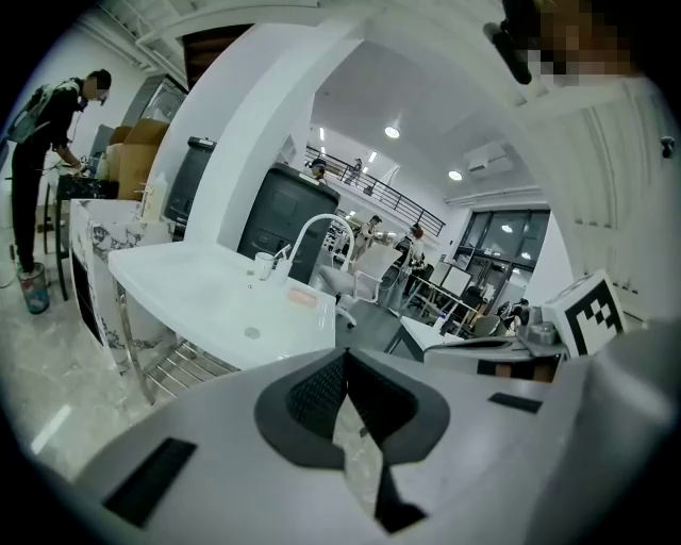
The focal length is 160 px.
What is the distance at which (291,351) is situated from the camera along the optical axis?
336 millimetres

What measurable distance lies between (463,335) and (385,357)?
3.277 m

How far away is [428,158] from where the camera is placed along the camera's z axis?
465.5 centimetres

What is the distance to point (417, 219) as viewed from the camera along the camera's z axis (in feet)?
20.584

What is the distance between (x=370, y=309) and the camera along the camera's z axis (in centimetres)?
232.8

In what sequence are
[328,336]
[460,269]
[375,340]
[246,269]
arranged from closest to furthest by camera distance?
[328,336]
[246,269]
[375,340]
[460,269]

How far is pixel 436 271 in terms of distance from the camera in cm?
274.1

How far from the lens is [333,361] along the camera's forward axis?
0.283ft

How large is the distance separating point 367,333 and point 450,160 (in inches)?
245.16

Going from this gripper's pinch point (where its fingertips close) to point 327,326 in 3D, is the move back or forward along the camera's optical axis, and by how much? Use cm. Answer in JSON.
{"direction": "forward", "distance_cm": 40.4}

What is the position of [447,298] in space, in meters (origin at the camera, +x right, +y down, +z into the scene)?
(1.815, 0.500, 2.483)

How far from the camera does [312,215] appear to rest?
39.69 inches

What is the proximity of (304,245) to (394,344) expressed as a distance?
0.905 metres

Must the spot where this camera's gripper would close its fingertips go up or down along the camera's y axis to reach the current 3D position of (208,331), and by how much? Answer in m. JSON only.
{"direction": "down", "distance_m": 0.075}

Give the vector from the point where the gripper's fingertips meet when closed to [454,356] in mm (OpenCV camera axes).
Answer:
(93, 25, 8)

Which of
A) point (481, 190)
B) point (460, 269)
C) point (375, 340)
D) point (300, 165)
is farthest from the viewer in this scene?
point (481, 190)

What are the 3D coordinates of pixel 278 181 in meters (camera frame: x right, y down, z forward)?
(-0.400, -0.549, 0.884)

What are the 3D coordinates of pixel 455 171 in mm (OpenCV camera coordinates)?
(4088, -3549, 4569)

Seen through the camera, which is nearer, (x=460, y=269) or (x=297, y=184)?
(x=297, y=184)

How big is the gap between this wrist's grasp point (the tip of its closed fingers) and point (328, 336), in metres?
0.380

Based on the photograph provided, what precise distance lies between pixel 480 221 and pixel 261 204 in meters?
7.777

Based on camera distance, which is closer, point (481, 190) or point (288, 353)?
point (288, 353)

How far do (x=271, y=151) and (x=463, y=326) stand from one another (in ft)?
10.473

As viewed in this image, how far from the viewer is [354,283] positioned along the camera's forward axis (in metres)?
1.238

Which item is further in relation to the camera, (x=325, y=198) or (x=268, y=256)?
(x=325, y=198)

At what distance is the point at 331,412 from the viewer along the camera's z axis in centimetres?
8.1

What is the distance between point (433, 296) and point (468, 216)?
547.9 cm
